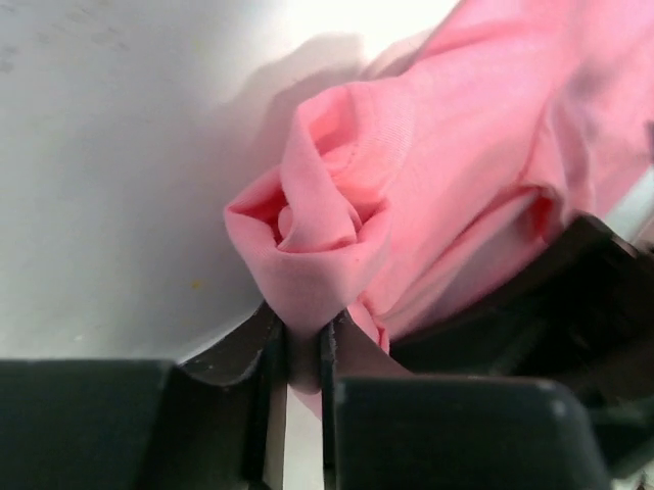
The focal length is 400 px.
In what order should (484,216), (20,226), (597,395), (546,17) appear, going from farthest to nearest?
(484,216) > (546,17) > (597,395) > (20,226)

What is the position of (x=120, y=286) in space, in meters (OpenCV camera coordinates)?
(-0.059, 0.011, 0.114)

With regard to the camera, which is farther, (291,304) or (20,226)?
(291,304)

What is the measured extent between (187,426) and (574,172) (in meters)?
0.26

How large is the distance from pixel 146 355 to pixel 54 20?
0.10 metres

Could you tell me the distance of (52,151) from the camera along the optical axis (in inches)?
3.63

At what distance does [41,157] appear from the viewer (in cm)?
9.1

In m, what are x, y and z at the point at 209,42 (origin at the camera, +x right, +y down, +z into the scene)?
(-0.030, -0.053, 0.103)

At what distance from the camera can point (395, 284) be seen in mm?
181

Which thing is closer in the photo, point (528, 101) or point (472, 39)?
point (472, 39)

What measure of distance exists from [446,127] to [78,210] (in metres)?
0.14

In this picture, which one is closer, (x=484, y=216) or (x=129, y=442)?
(x=129, y=442)

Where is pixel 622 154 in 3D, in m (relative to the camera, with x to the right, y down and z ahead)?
(0.202, -0.063, 0.269)

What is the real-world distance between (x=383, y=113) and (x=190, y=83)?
6.3 centimetres

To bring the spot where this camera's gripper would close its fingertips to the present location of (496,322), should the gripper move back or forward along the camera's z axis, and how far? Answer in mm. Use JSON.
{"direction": "forward", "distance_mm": 42}

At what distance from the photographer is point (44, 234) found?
9.8 cm

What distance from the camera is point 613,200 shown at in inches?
11.41

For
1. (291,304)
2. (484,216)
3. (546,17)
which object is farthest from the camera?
(484,216)

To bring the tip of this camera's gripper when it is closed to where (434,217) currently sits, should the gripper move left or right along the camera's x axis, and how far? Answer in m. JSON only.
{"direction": "right", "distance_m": 0.056}

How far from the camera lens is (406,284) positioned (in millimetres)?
186

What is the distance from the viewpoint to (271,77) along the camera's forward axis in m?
0.12

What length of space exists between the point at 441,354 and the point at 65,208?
169mm

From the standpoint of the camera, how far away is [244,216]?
0.12 m

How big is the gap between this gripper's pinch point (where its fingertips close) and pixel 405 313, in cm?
6.9

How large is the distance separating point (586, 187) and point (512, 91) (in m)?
0.10

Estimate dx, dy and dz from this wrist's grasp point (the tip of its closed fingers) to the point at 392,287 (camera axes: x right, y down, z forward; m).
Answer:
(0.036, 0.000, 0.031)

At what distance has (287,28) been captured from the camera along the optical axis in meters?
0.11
